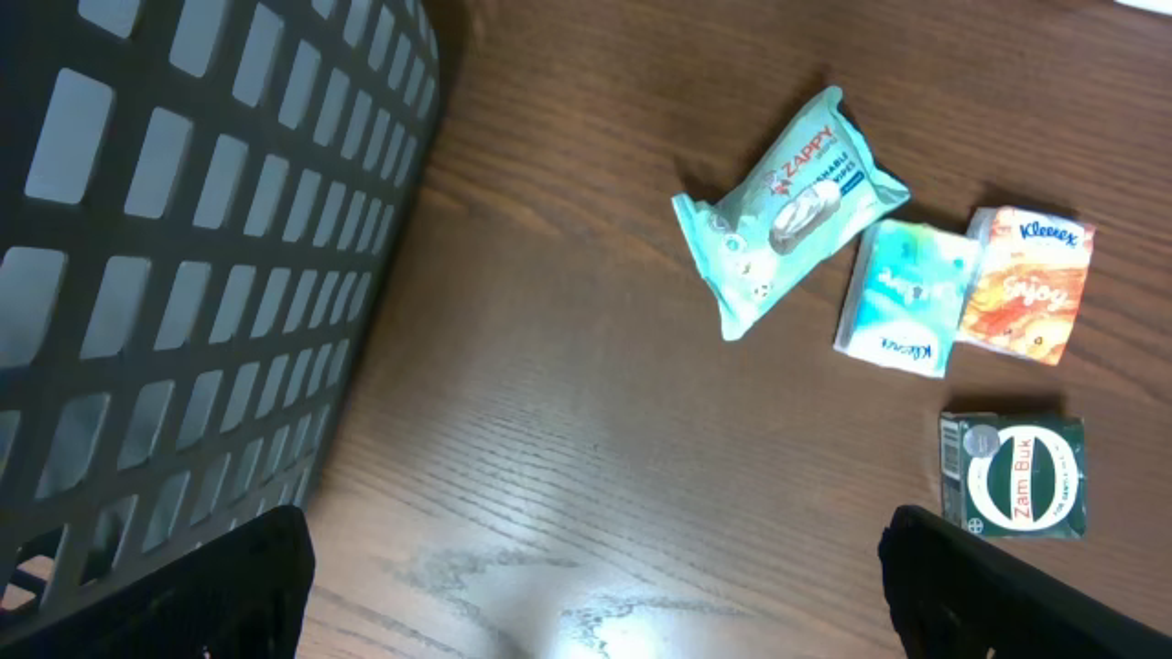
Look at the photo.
- To guard the orange tissue pack at pixel 1019,317 against a sideways collision with the teal wipes pack at pixel 815,193, on which side of the orange tissue pack at pixel 1019,317 should a bumper go, left or right?
= left
- Suppose the orange tissue pack at pixel 1019,317 moved straight down the image without any sideways drift. Would it end up in the right half of the frame?
= yes
- Sorting by position in the frame with the highest in the image listed first, which of the orange tissue pack at pixel 1019,317 or the teal wipes pack at pixel 815,193 comes first?
= the teal wipes pack
